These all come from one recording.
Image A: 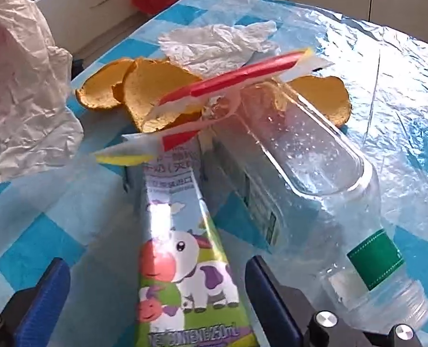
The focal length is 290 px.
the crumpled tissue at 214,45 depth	10.2 inches
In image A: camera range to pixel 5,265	6.3 inches
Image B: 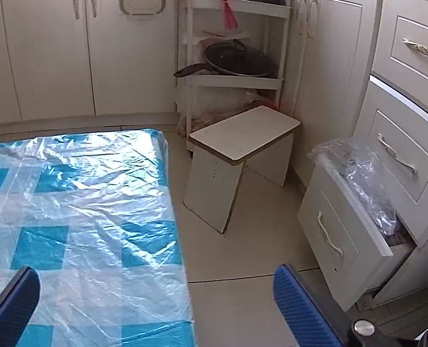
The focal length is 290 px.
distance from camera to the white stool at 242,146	30.3 inches
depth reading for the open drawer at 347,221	23.2 inches
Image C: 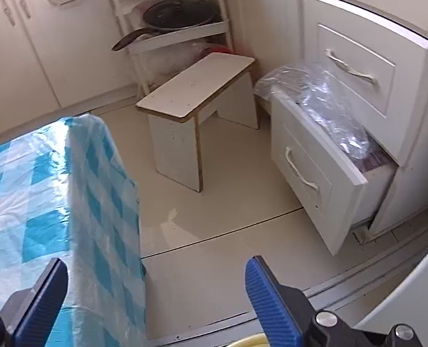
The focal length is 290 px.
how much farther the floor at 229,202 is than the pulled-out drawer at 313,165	9.6 inches
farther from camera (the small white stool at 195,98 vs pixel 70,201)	the small white stool at 195,98
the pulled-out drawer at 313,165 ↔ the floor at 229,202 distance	12.1 inches
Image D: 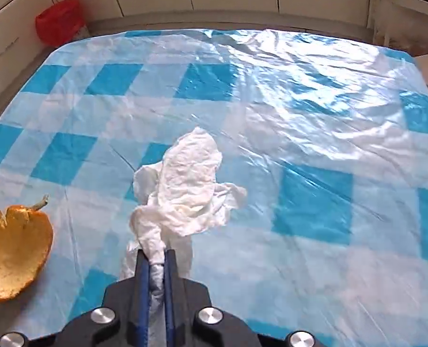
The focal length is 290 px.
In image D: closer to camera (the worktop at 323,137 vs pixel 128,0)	the worktop at 323,137
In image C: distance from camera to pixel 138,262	20.5 inches
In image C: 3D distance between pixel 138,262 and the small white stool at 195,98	16.6 inches
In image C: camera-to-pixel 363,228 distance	23.8 inches
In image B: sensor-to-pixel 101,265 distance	9.4 inches
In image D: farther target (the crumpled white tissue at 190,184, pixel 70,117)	pixel 70,117
